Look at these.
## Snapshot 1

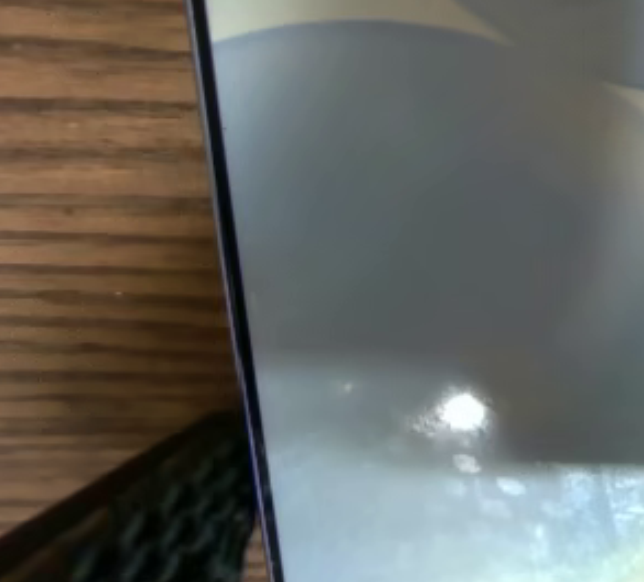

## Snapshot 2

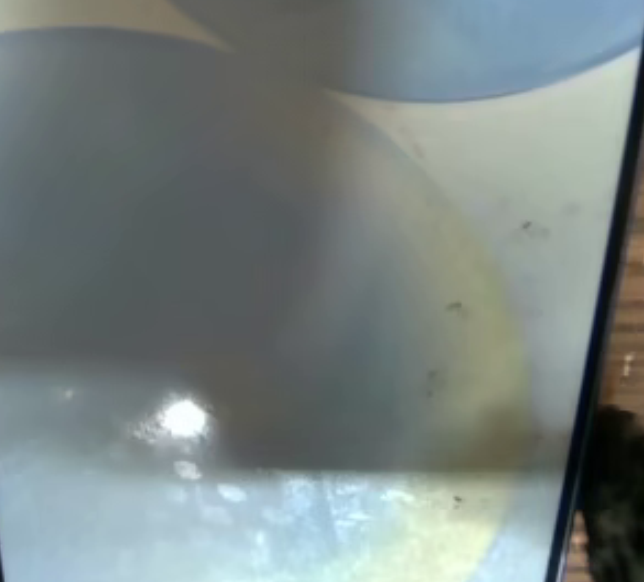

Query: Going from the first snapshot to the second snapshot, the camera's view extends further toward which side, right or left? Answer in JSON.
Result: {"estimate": "right"}
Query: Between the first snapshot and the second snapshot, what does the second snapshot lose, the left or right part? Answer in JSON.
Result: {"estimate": "left"}
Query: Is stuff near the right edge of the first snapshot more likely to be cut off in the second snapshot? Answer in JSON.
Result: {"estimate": "no"}
